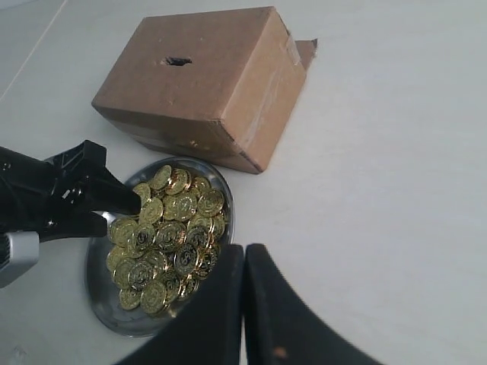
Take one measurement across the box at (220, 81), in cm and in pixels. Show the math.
Actual size ≈ 21.6 cm
Opposite edges: (129, 41), (291, 113)
Size in pixels = √((291 - 129)² + (113 - 41)²) = 177 px
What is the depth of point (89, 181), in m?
0.337
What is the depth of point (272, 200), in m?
0.391
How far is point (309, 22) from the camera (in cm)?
49.1
